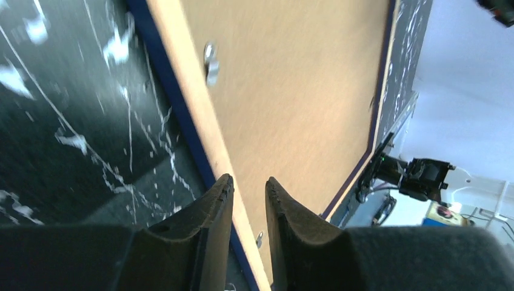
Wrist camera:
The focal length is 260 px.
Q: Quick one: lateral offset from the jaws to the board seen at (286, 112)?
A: Right 3.2 cm
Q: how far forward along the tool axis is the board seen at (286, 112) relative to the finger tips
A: Around 9.0 cm
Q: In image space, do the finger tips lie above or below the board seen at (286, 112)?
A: Below
